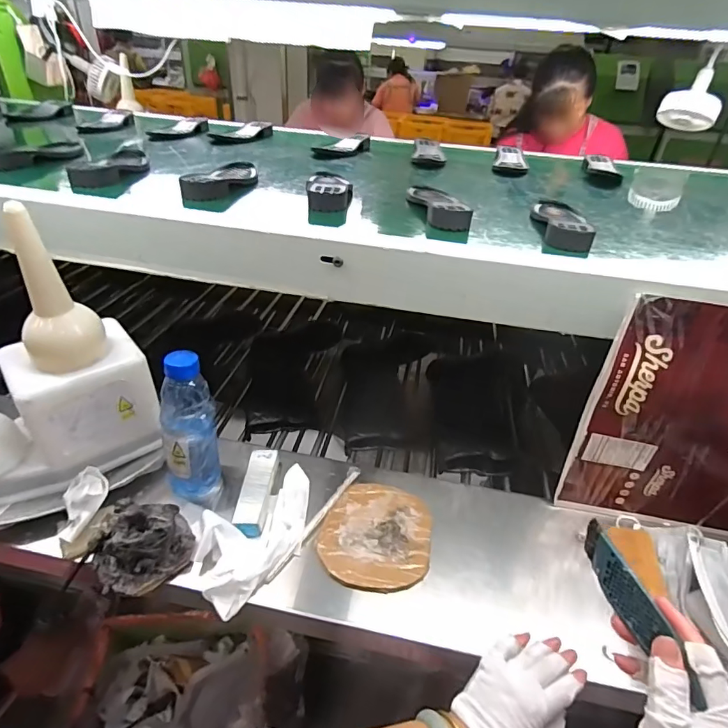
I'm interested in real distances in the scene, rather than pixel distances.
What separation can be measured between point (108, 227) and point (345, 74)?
1361 mm

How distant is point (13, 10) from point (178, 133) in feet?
2.715

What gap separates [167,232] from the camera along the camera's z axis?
0.613 m

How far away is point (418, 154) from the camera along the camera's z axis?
3.346 feet

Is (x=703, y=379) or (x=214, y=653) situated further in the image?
(x=214, y=653)

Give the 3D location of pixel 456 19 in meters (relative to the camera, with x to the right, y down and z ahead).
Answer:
(0.231, -0.863, 1.131)

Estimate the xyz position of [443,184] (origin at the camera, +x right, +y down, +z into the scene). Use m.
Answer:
(0.148, -0.333, 0.840)

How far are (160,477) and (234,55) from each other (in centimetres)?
210.5

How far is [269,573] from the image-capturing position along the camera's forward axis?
1.766 feet

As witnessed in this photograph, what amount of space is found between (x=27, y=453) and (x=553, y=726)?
0.689 metres

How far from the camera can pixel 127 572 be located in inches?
20.82

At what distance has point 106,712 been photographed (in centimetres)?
73.8

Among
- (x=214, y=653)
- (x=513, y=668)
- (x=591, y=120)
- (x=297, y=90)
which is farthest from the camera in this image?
(x=297, y=90)

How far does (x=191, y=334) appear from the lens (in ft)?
2.600

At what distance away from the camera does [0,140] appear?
1.329 meters

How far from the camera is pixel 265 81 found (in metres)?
2.059

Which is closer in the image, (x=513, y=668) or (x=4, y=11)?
(x=513, y=668)

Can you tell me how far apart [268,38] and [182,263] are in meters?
1.082

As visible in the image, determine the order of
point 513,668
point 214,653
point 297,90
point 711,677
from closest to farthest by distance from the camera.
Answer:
point 711,677
point 513,668
point 214,653
point 297,90

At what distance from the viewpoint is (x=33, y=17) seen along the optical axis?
4.398 feet

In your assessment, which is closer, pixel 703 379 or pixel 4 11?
pixel 703 379

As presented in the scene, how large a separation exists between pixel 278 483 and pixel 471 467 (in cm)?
30.7

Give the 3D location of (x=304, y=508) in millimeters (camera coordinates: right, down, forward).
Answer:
(-82, 198, 621)
